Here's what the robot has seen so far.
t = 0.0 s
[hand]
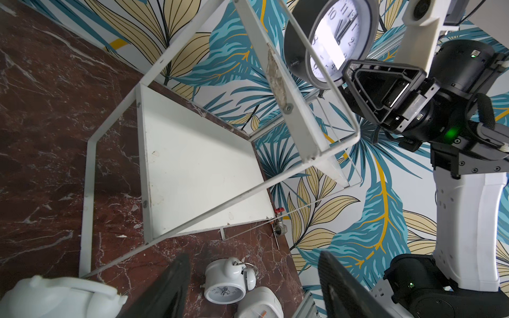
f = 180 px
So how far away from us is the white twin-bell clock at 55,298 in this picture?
6.0 in

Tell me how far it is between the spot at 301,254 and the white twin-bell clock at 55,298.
31.5 in

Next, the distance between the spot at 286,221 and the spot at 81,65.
33.1 in

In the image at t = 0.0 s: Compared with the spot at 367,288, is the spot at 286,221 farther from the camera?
yes

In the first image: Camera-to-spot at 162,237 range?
6.6 in

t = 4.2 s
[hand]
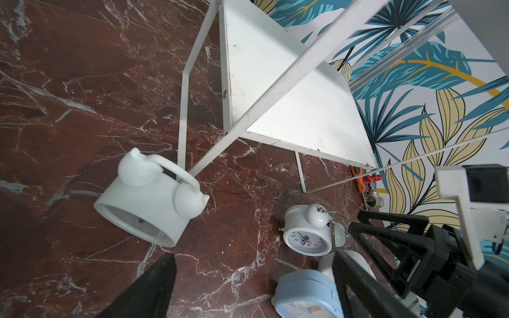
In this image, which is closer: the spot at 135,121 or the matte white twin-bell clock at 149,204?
the matte white twin-bell clock at 149,204

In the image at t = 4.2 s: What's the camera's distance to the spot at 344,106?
12.5 in

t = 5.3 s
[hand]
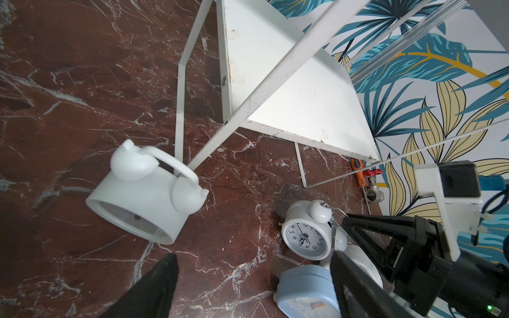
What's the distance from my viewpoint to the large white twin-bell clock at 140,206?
5.7 in

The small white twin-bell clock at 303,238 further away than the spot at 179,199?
yes

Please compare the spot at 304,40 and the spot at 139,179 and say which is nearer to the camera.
the spot at 304,40

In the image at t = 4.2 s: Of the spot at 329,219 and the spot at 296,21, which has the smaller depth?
the spot at 329,219

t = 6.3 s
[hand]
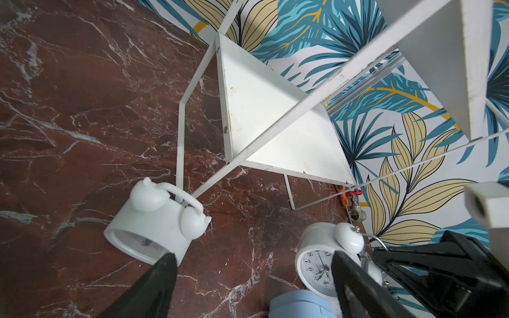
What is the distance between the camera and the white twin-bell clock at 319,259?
9.5 in

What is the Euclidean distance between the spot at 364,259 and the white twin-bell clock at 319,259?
2.1 in

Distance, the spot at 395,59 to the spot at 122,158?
37.3 in

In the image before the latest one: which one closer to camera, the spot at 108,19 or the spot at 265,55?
the spot at 265,55

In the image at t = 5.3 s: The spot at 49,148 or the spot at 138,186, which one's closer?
the spot at 138,186

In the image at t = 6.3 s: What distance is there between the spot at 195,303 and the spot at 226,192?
6.5 in

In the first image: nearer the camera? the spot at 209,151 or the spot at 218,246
the spot at 209,151

